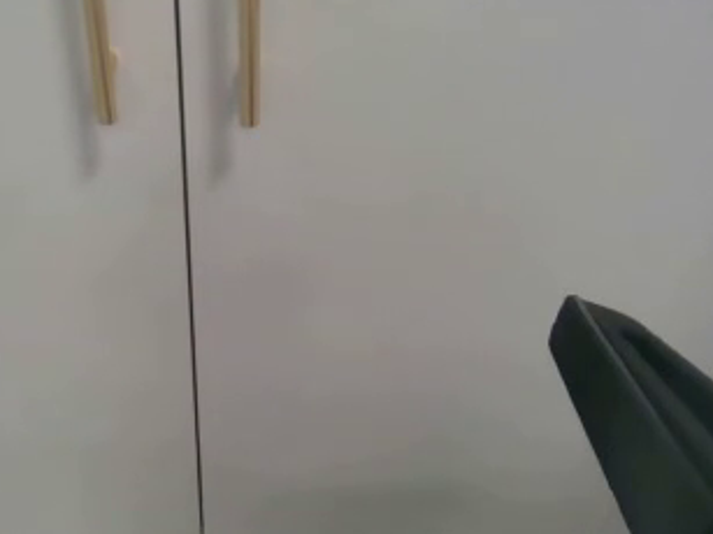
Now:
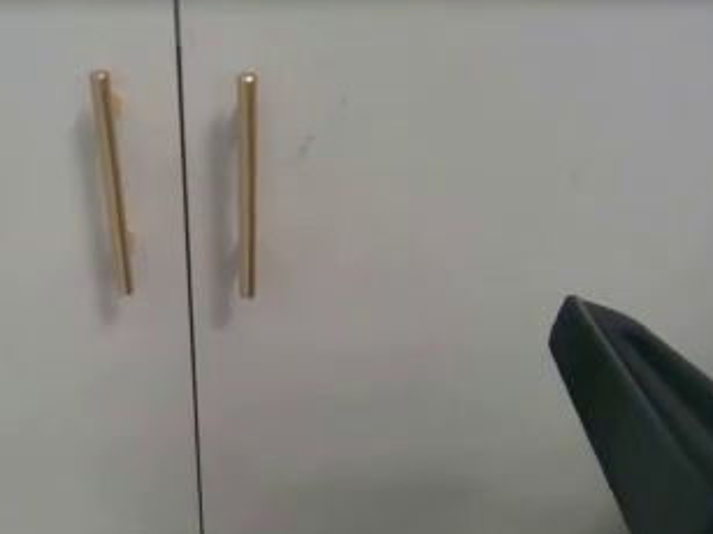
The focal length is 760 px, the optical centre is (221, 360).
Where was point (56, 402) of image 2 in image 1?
[33, 280]
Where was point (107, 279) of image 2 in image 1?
[88, 116]
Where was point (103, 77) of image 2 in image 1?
out of view
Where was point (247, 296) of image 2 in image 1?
[248, 126]
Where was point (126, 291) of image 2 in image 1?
[108, 120]
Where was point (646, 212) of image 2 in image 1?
[708, 28]
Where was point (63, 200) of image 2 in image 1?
[35, 11]
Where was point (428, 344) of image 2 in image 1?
[453, 205]
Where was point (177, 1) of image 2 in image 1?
out of view
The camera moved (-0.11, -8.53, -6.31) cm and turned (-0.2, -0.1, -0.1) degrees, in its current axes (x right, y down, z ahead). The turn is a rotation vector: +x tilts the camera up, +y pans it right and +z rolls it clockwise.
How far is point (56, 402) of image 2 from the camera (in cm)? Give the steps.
Same point in image 1: (33, 280)
Lens distortion: small
Without the rotation = (33, 280) rotated by (0.2, 0.1, 0.1) degrees = (34, 277)
Parallax in y = 277 - 402 = -125 px
Pixels from centre = 277 - 360 = -83 px
Depth = (focal length × move down - pixels from centre × move ahead) / parallax = (760 × (-8.53) - (-83) × (-6.31)) / (-125) = (-6482.8 - 523.73) / (-125) = -7006.53 / (-125) = 56.1 cm
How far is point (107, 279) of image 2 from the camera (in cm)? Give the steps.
Same point in image 1: (88, 116)
Lens distortion: small
Without the rotation = (88, 116) rotated by (0.2, 0.1, 0.1) degrees = (90, 113)
Parallax in y = 113 - 279 = -166 px
Pixels from centre = 113 - 360 = -247 px
Depth = (focal length × move down - pixels from centre × move ahead) / parallax = (760 × (-8.53) - (-247) × (-6.31)) / (-166) = (-6482.8 - 1558.57) / (-166) = -8041.37 / (-166) = 48.4 cm
